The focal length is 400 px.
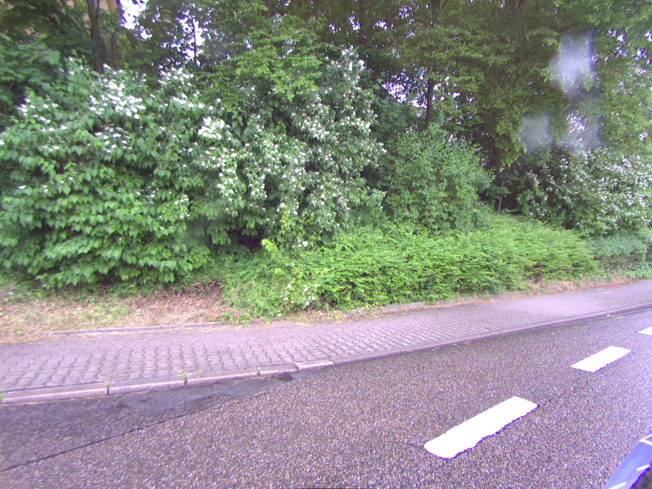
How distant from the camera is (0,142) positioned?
210 inches

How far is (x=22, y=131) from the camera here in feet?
19.9

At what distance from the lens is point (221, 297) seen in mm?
6827

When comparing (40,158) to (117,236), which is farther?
(117,236)

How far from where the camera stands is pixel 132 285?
657 centimetres

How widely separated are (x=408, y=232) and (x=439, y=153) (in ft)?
8.31

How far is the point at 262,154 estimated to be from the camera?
6.85 meters

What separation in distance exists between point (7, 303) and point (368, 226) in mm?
5996

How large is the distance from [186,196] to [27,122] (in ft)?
9.16

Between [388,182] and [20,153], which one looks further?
[388,182]

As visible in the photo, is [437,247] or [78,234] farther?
[437,247]

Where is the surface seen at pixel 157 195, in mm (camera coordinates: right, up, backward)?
(-2632, 738, -6347)

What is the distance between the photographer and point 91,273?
20.4 ft

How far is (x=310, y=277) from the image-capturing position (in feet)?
22.5

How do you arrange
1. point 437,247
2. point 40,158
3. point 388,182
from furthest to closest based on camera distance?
point 388,182
point 437,247
point 40,158

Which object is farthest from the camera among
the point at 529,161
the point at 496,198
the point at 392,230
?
the point at 496,198

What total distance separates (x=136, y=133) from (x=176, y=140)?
60cm

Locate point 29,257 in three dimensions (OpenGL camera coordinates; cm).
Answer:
(-445, -19, -611)

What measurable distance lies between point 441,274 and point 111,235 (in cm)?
591

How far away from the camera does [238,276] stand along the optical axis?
277 inches

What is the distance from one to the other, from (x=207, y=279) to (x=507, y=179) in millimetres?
10564

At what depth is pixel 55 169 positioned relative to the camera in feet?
19.9

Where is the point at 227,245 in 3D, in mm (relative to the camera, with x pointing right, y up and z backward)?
(-1877, -15, -7708)
